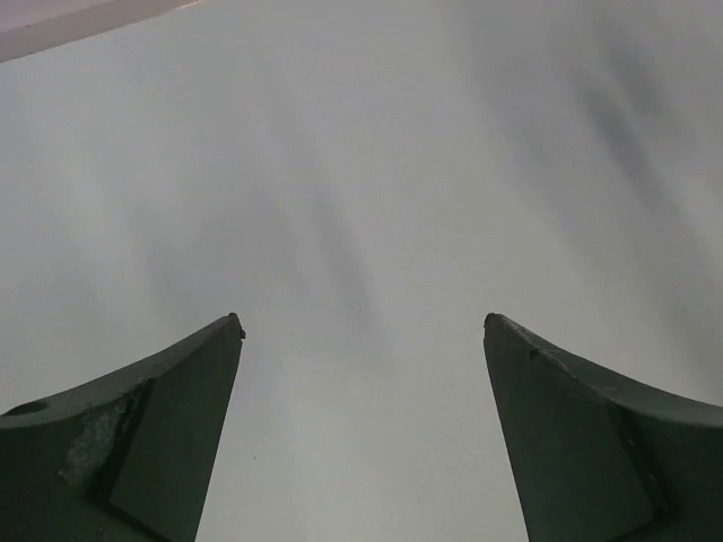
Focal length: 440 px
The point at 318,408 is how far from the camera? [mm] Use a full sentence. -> The estimated depth of the point at 318,408 from the camera is 305 millimetres.
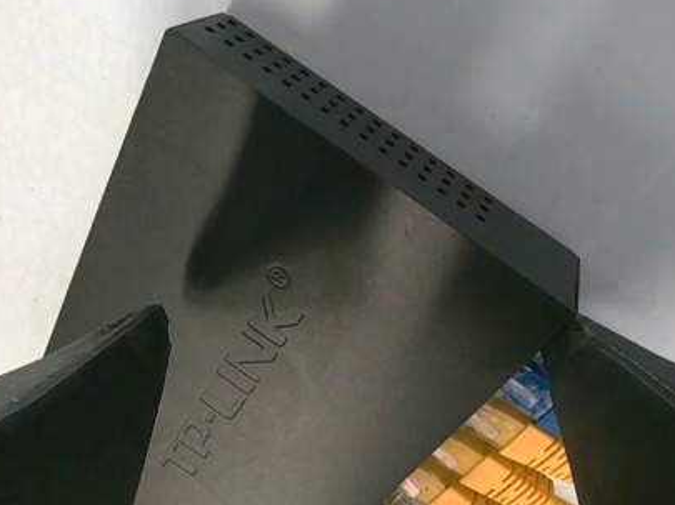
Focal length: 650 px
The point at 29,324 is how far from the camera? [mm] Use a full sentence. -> The estimated depth of the point at 29,324 from the camera is 226 millimetres.
